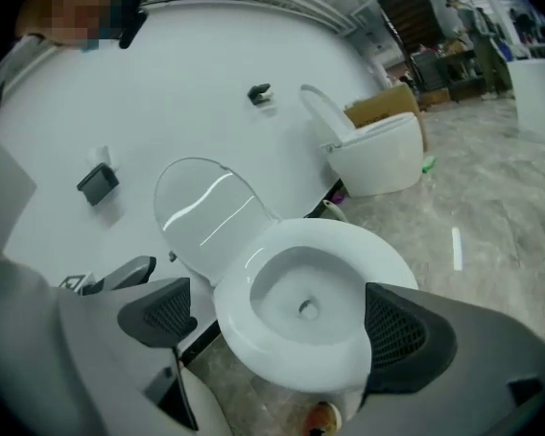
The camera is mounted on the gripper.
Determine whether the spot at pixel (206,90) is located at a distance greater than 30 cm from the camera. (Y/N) Y
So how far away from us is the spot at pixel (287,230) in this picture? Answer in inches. The camera is 17.0 in from the spot at pixel (287,230).
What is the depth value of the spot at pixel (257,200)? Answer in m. The camera is 0.557 m from the spot at pixel (257,200).
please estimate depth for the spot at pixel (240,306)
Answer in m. The depth is 0.320 m.
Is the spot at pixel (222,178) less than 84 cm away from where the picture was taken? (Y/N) Y
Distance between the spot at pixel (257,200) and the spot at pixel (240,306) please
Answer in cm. The distance is about 37.1 cm.
